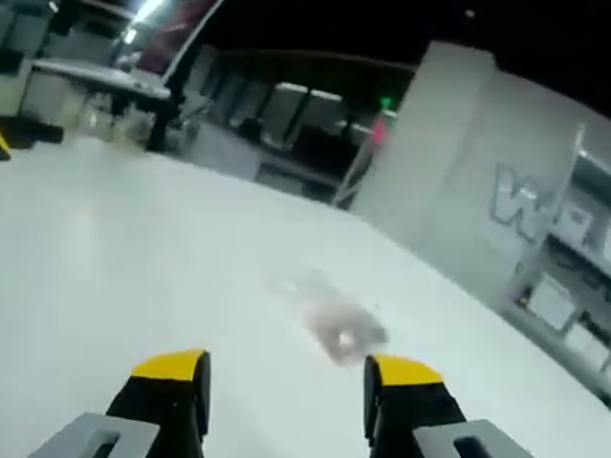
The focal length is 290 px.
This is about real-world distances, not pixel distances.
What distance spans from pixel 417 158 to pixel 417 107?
1.645ft

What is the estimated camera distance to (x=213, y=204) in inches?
18.03

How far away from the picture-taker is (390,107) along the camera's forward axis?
303.9 centimetres

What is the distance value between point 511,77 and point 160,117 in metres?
2.809

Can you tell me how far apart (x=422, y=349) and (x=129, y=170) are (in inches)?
19.91

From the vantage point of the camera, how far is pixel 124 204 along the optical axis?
30.5 cm

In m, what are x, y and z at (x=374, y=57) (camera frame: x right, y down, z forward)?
(0.879, -2.052, 3.067)

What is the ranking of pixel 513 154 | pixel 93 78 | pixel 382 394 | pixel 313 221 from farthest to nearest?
pixel 513 154 → pixel 313 221 → pixel 93 78 → pixel 382 394

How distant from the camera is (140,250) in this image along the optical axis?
243 mm

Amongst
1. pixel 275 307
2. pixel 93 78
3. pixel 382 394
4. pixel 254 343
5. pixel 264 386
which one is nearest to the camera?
pixel 382 394

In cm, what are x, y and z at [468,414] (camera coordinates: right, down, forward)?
(17.3, 19.0, 22.4)

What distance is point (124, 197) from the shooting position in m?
0.319

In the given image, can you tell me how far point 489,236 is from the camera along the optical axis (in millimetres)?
2012

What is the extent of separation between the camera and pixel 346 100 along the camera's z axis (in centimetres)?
336.6

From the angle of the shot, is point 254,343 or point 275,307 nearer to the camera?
point 254,343

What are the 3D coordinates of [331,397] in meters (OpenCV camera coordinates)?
(0.021, 0.124, 0.191)

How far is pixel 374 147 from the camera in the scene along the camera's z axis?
2.656 meters

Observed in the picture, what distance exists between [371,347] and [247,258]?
6.79 inches

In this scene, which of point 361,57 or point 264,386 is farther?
point 361,57

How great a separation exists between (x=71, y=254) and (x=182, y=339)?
117 millimetres

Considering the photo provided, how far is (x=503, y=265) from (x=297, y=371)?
2296 mm

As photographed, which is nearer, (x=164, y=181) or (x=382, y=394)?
(x=382, y=394)

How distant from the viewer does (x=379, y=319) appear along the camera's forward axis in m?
0.349
